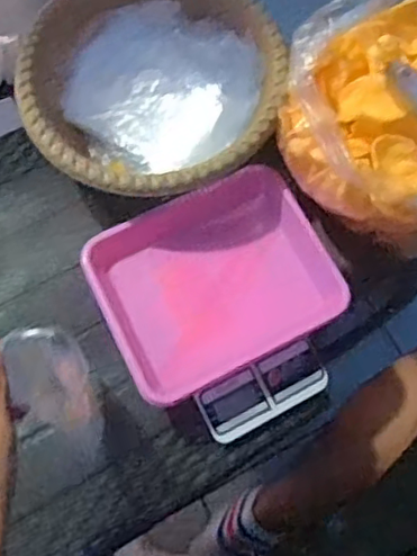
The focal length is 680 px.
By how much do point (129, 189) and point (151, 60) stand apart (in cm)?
20.2

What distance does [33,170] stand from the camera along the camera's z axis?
80.4cm

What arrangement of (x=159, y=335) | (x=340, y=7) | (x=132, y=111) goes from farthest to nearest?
(x=132, y=111) → (x=159, y=335) → (x=340, y=7)

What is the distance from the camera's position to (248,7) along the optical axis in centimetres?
70.5

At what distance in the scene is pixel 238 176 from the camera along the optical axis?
2.350ft

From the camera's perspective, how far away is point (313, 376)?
719 millimetres

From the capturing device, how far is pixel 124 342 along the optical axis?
2.171ft

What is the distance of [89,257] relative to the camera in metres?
0.682

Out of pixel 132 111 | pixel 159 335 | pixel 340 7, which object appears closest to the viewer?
pixel 340 7

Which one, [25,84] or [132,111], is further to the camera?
[132,111]

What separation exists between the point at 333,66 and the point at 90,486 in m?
0.465

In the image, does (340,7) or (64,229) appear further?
(64,229)

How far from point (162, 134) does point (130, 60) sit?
0.314 feet

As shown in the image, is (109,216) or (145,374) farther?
(109,216)

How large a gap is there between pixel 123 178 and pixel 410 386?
0.450 metres

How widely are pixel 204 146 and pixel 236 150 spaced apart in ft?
0.349

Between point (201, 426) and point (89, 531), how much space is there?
5.55 inches

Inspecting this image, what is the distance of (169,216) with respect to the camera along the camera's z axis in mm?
711

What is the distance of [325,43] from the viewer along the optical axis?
0.616 m

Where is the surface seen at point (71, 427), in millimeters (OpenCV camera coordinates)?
(-135, 144, 701)

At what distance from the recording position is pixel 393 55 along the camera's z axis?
0.648m

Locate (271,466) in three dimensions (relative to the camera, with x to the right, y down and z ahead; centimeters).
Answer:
(8.1, 24.0, 92.9)

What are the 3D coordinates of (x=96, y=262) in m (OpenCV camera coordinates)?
(-0.112, -0.016, 0.685)
